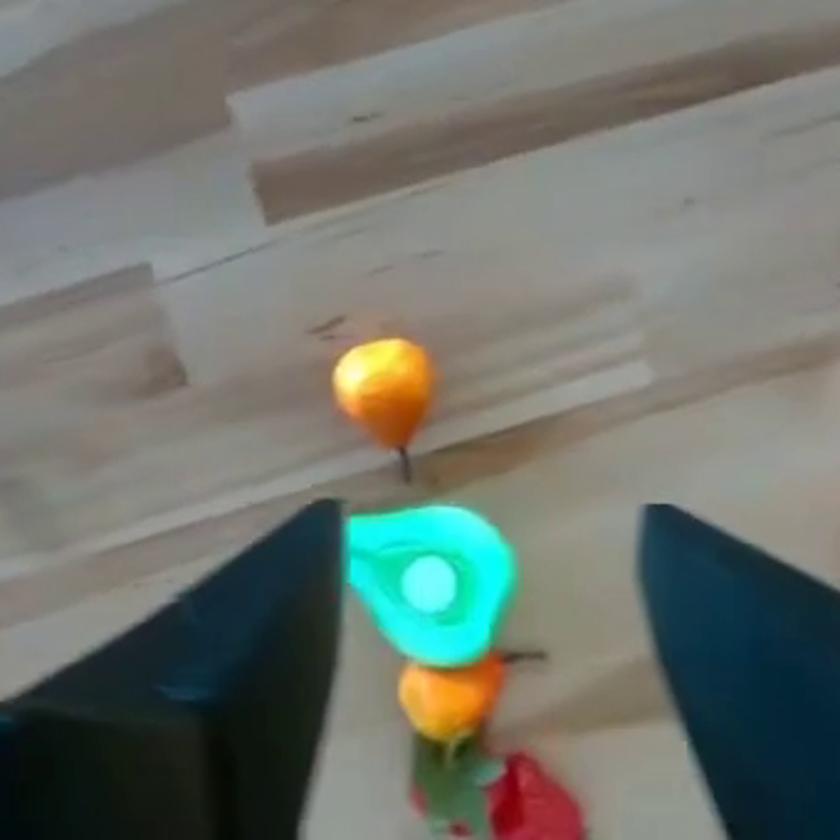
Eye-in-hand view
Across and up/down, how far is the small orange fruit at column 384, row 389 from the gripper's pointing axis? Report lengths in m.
0.020 metres left / 0.024 metres down
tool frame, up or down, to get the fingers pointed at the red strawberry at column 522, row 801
down
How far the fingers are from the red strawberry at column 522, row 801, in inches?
~7.7 inches
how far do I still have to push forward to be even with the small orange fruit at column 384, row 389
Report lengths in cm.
~13.3 centimetres
